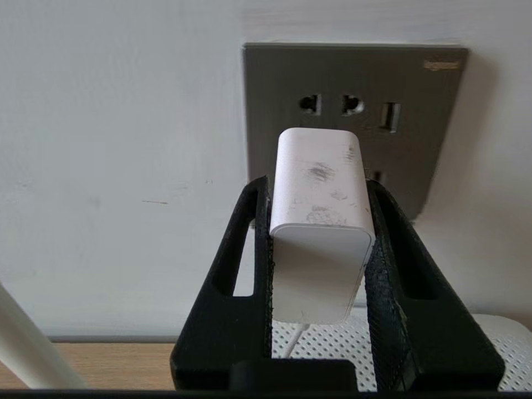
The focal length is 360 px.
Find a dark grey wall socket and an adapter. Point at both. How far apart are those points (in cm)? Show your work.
Dark grey wall socket: at (355, 82), depth ≈ 13.9 cm
Adapter: at (316, 243), depth ≈ 9.7 cm
Difference across the image ≈ 6.0 cm
Depth difference = 13.9 − 9.7 = 4.2 cm
Total distance = √(difference across the image² + depth difference²) = √(6.0² + 4.2²) = 7.3 cm
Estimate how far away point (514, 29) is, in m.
0.136
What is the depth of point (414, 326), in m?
0.073
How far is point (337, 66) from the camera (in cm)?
13.5
